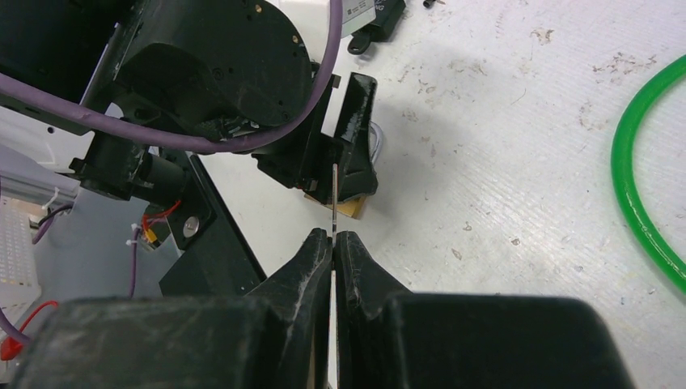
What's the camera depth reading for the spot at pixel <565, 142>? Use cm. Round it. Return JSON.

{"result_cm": 27}

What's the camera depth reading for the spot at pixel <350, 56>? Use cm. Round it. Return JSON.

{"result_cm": 43}

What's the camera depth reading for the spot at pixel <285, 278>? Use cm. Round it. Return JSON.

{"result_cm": 9}

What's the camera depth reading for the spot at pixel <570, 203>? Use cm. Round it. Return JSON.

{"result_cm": 25}

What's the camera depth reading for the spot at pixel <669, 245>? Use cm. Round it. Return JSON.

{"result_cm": 22}

